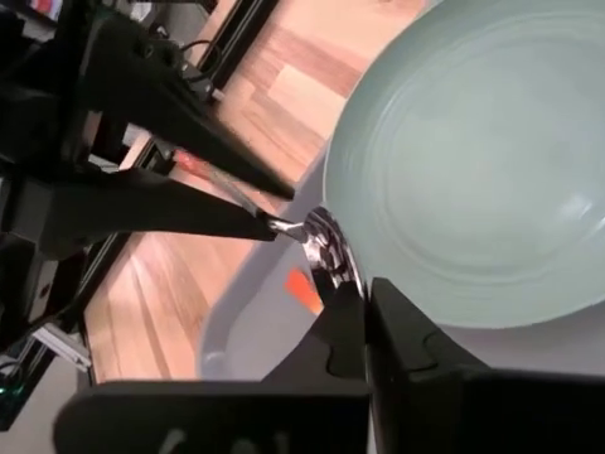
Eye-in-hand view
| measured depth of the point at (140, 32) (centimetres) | 13.6 |
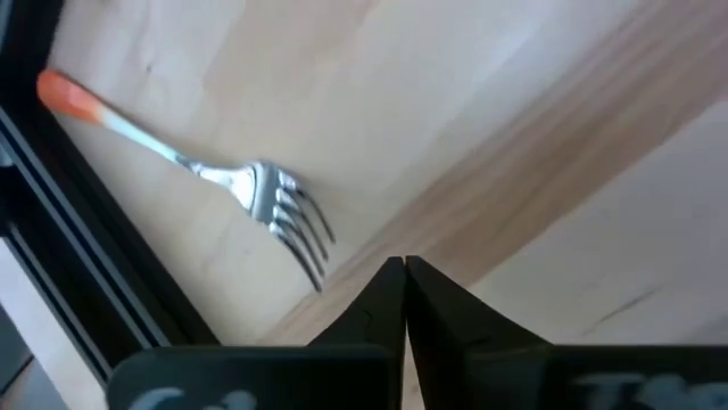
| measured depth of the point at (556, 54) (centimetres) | 10.0 |
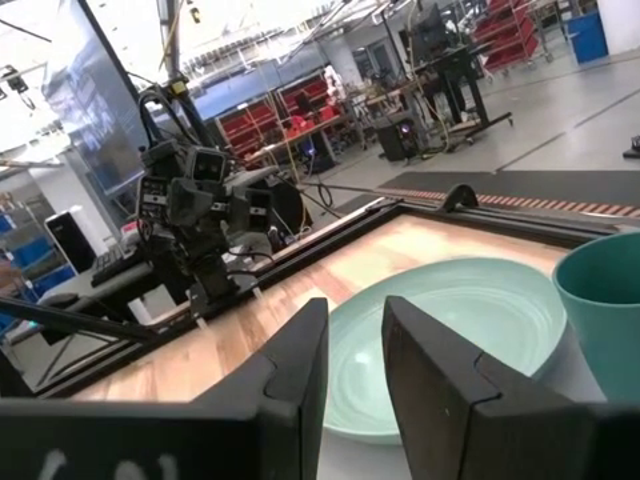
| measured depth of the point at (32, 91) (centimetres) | 394.4 |
